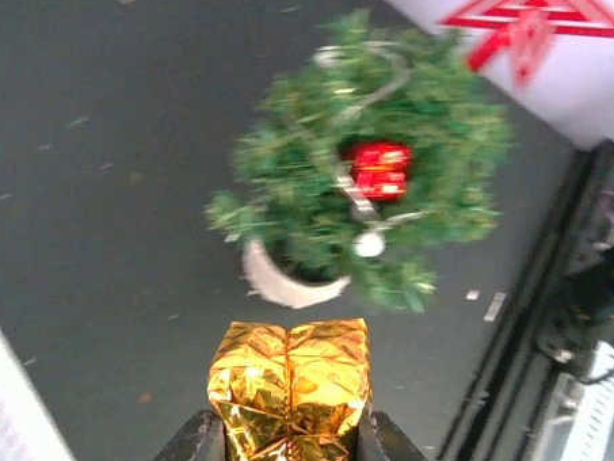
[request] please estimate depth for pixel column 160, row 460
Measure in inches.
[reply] 2.7 in
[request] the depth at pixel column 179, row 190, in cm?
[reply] 53.8 cm
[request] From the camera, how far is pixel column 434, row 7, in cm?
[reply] 84.3 cm
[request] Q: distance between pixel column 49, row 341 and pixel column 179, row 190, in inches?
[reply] 7.5 in
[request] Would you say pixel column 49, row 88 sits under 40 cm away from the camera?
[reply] no
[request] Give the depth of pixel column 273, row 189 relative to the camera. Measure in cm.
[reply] 32.6 cm
